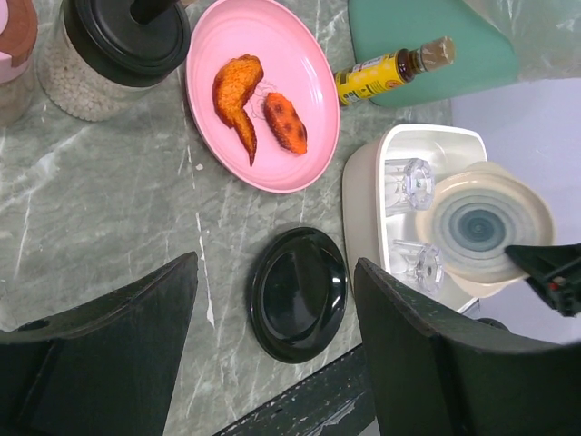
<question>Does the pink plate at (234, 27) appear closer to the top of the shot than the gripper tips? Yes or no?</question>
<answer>Yes</answer>
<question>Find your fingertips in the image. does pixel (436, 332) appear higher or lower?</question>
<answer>Lower</answer>
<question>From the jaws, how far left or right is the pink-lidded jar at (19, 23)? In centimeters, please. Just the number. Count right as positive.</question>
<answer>-11.6</answer>
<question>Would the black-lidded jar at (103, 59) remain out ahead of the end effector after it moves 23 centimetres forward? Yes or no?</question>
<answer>No</answer>
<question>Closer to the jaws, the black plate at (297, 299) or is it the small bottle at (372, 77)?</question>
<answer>black plate</answer>
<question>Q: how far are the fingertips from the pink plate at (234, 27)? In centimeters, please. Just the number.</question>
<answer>29.5</answer>
